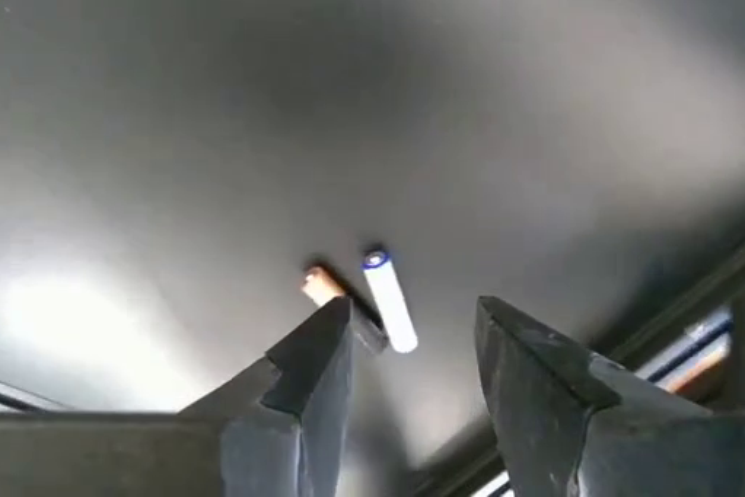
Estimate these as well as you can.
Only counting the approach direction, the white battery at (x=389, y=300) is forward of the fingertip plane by six centimetres.
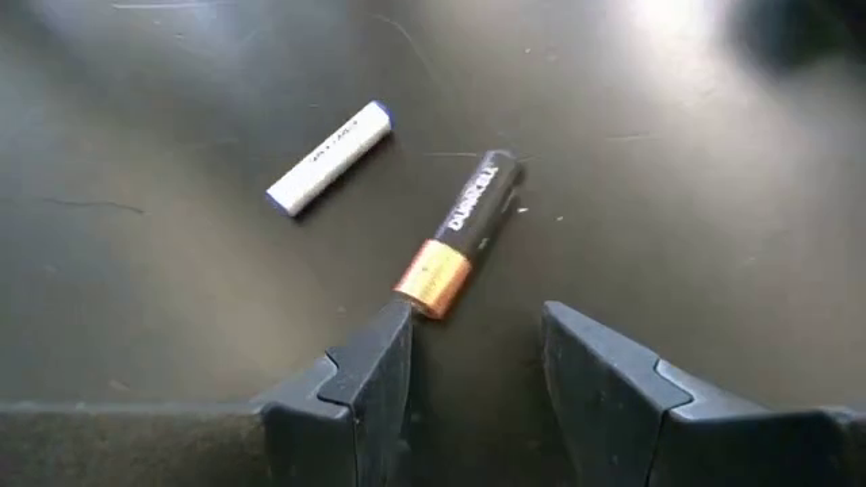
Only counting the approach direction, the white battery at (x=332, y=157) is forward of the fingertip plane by three centimetres.
